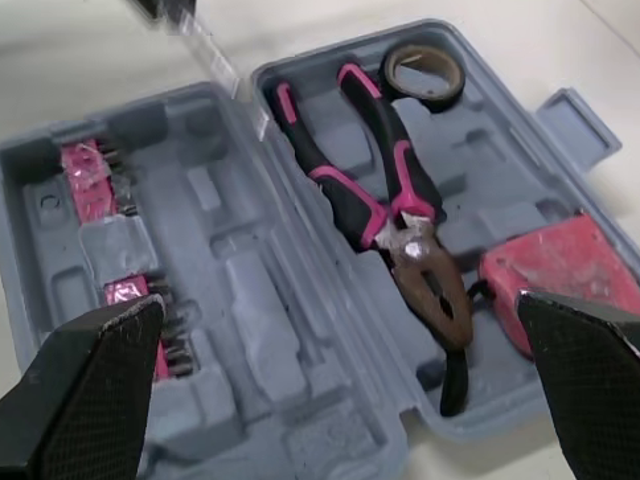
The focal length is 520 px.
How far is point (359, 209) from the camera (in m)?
0.23
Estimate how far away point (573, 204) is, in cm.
23.6
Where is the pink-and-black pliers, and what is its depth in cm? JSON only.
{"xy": [398, 228], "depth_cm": 22.6}
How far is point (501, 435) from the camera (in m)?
0.19
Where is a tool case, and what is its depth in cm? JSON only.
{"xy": [282, 427], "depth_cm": 18.6}
